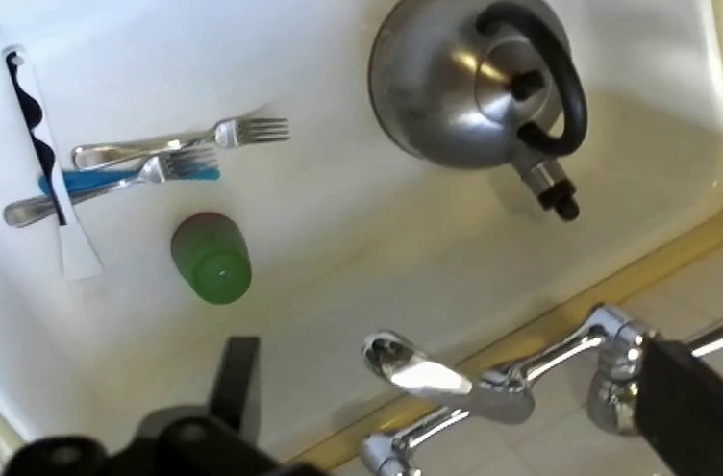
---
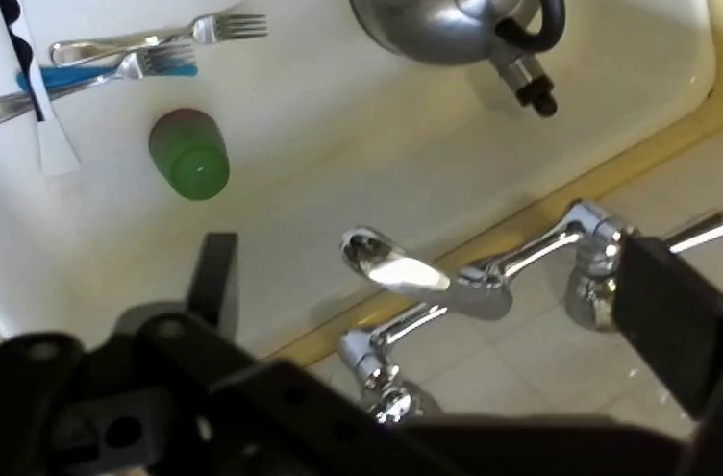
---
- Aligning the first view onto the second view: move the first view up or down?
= up
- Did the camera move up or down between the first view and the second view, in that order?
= down
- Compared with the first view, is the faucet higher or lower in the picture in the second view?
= higher
